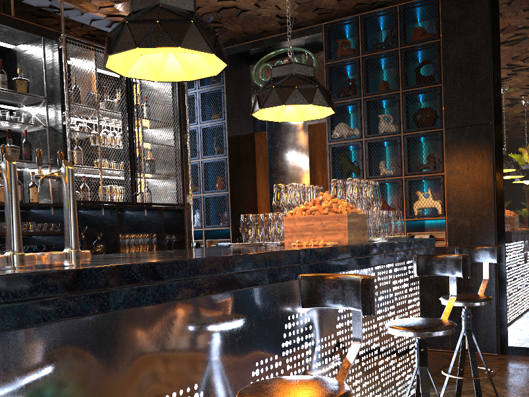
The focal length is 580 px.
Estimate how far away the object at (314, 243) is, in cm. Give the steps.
Opposite edges: (291, 244), (337, 242)
Real span ≈ 26.1 cm
Span in pixels = √((337 − 291)² + (244 − 242)²) = 46 px
Distance from the camera = focal length × real span ÷ span in pixels = 580 × 26.1 ÷ 46 = 329.1 cm
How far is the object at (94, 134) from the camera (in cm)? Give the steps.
Opposite edges: (94, 123), (94, 145)
Real span ≈ 22.8 cm
Span in pixels = 145 − 123 = 22 px
Distance from the camera = focal length × real span ÷ span in pixels = 580 × 22.8 ÷ 22 = 601.1 cm
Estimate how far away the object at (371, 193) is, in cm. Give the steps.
Opposite edges: (369, 180), (374, 210)
Real span ≈ 21.5 cm
Span in pixels = √((374 − 369)² + (210 − 180)²) = 30 px
Distance from the camera = focal length × real span ÷ span in pixels = 580 × 21.5 ÷ 30 = 415.7 cm
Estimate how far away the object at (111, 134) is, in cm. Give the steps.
Opposite edges: (111, 122), (111, 147)
Real span ≈ 26.1 cm
Span in pixels = 147 − 122 = 25 px
Distance from the camera = focal length × real span ÷ span in pixels = 580 × 26.1 ÷ 25 = 605.5 cm
